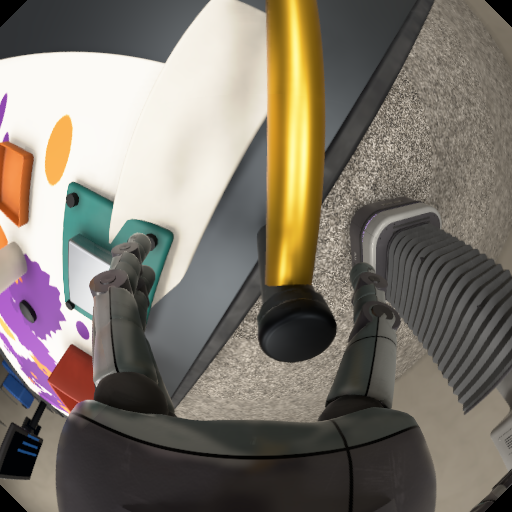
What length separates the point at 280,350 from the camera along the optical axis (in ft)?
0.277

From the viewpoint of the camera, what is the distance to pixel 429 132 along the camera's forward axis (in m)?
0.743

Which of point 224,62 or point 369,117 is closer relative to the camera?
point 224,62

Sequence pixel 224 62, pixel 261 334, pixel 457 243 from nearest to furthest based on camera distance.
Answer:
pixel 261 334 → pixel 224 62 → pixel 457 243

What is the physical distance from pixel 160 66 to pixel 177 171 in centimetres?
11.5

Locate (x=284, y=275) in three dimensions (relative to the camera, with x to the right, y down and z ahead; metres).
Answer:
(0.014, 0.009, 0.097)

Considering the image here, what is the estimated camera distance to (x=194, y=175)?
0.544 ft

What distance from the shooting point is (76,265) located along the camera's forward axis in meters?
0.169

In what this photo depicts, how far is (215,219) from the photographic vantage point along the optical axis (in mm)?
205

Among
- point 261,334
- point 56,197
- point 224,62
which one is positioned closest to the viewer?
point 261,334

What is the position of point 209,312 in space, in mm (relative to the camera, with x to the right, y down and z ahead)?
(-60, 73, 257)

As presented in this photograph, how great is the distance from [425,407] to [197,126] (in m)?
2.845

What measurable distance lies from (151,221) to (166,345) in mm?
210

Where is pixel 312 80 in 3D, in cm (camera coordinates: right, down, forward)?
(2.2, -7.0, 5.9)

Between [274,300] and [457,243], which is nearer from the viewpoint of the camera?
[274,300]

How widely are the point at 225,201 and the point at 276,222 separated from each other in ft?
0.399

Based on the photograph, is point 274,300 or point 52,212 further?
point 52,212

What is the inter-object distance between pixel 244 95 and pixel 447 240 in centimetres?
86.1

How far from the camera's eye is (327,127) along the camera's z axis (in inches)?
6.54

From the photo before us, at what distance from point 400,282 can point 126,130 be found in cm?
95.2

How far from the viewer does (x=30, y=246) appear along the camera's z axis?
0.192 metres

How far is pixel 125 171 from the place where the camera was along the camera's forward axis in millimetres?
146

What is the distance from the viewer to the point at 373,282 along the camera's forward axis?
0.336 feet
